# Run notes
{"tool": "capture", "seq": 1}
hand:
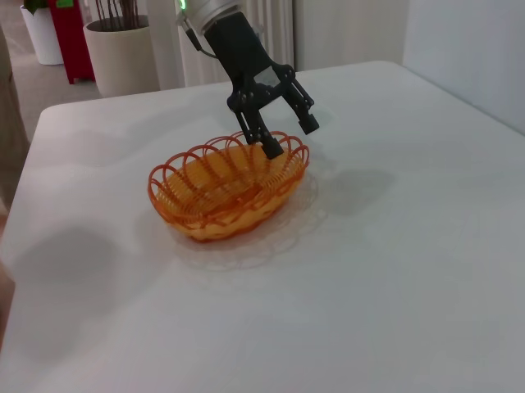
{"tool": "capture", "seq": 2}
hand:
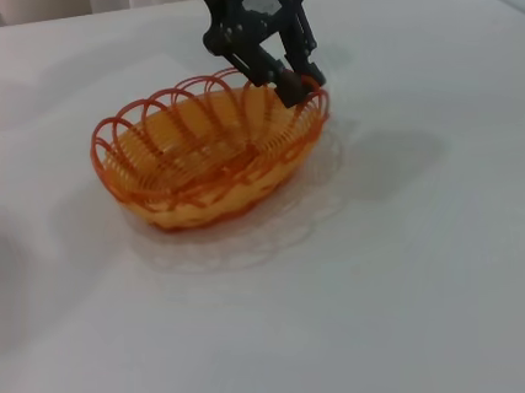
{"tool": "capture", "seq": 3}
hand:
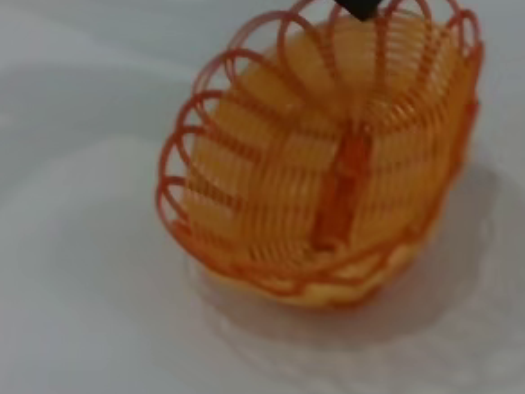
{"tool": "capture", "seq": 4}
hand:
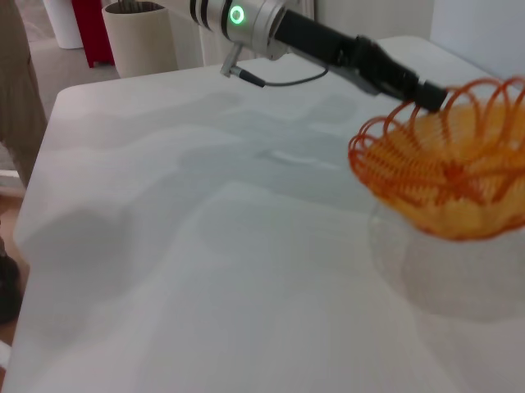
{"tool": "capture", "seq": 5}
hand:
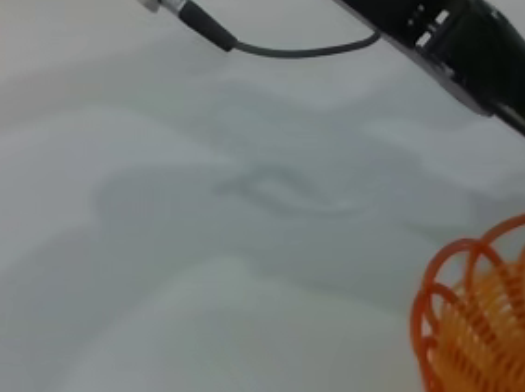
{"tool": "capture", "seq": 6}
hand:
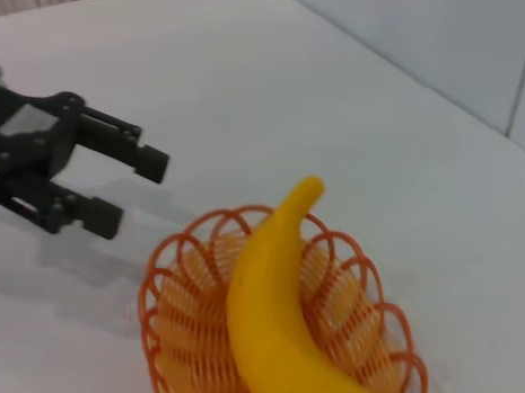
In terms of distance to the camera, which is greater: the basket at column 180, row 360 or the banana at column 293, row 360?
The basket

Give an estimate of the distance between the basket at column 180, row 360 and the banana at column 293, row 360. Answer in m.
0.073 m

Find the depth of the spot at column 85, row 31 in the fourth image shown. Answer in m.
2.566 m

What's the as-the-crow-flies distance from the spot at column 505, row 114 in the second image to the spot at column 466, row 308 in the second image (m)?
0.222 m

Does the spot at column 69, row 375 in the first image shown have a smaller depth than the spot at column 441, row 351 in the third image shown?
Yes

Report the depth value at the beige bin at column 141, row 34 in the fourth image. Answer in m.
1.948 m

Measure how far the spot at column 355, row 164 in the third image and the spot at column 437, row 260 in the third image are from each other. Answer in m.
0.054 m

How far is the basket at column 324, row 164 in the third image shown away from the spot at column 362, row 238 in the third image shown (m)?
0.051 m

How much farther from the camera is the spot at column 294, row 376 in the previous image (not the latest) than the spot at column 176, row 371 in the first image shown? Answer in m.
0.069 m

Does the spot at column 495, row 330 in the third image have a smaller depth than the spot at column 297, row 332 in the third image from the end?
No

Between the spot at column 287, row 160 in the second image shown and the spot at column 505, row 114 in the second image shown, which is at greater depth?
The spot at column 505, row 114 in the second image shown

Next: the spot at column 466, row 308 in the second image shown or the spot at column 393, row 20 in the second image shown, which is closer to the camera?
The spot at column 466, row 308 in the second image shown

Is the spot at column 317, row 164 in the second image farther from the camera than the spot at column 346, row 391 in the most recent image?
Yes

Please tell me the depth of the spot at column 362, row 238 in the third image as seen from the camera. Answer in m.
0.418 m

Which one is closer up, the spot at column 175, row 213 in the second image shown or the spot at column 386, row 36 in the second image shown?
The spot at column 175, row 213 in the second image shown

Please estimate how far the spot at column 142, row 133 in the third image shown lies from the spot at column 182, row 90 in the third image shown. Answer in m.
0.047 m

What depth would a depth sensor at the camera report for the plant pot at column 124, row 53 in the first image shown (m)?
1.978 m

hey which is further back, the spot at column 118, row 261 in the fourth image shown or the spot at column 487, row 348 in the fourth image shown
The spot at column 118, row 261 in the fourth image shown

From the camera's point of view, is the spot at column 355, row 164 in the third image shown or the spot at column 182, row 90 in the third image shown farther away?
The spot at column 182, row 90 in the third image shown

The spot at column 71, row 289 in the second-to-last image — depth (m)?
0.455 m

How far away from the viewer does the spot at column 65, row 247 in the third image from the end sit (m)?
0.422 m

